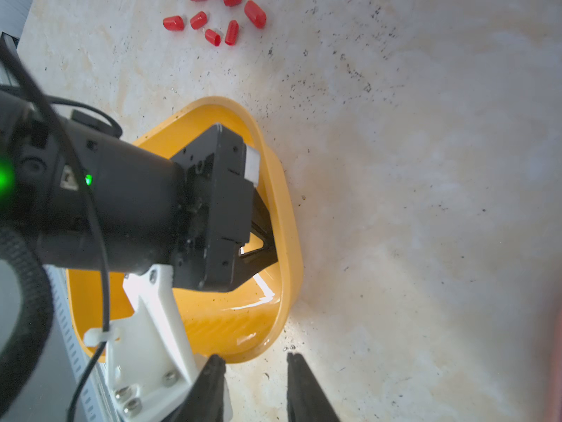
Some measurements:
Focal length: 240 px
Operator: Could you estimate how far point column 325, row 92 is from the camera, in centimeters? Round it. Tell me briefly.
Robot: The z-distance from the camera to point column 325, row 92 is 19 cm.
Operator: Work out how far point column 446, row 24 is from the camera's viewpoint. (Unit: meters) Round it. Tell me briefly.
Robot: From where the picture was taken, point column 446, row 24 is about 0.17 m away.
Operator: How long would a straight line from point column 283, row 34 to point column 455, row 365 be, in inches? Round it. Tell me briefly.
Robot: distance from point column 283, row 34 to point column 455, row 365 is roughly 10 in
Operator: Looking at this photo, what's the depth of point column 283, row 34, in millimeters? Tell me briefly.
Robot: The camera is separated from point column 283, row 34 by 210 mm.
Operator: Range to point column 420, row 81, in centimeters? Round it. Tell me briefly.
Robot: Along the camera's viewing axis, point column 420, row 81 is 17 cm out.
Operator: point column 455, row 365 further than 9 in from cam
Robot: No.
